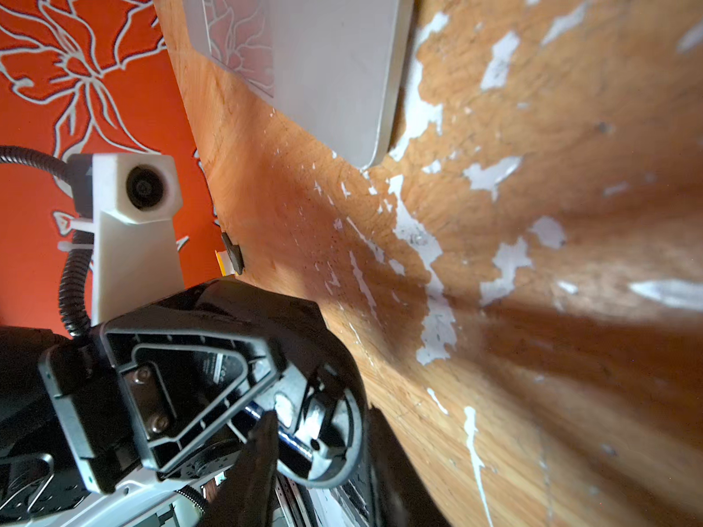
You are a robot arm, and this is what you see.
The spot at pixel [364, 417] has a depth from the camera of 4.2 inches.
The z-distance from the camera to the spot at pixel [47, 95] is 18.1 inches.
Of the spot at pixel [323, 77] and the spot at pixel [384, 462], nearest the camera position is the spot at pixel [384, 462].
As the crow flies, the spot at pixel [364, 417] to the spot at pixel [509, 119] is 3.7 inches.
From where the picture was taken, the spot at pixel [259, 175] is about 9.6 inches away.
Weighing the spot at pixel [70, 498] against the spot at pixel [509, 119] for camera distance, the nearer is the spot at pixel [509, 119].
